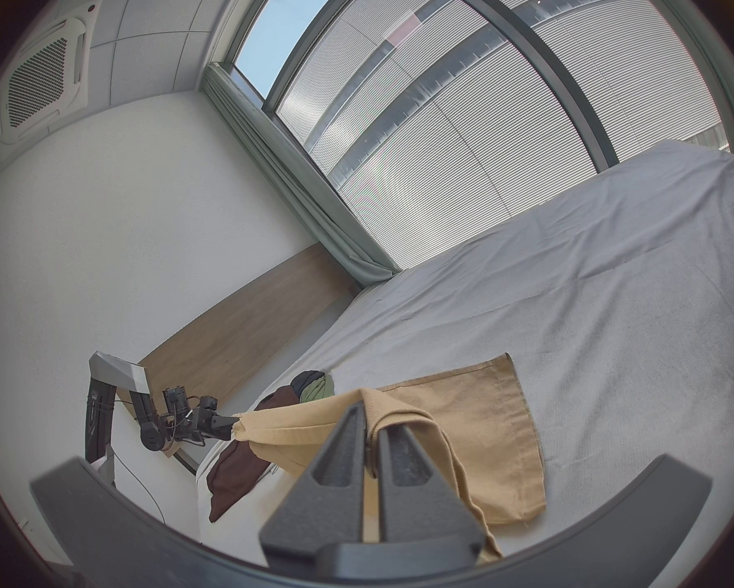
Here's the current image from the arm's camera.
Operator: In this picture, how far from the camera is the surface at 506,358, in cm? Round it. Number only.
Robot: 27
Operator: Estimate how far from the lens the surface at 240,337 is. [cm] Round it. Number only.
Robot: 95
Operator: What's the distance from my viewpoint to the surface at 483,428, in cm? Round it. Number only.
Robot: 21
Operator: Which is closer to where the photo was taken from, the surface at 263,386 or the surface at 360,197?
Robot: surface at 263,386
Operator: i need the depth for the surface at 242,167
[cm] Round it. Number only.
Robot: 127
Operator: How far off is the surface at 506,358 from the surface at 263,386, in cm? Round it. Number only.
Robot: 103
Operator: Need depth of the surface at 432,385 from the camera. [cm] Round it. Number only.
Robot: 33
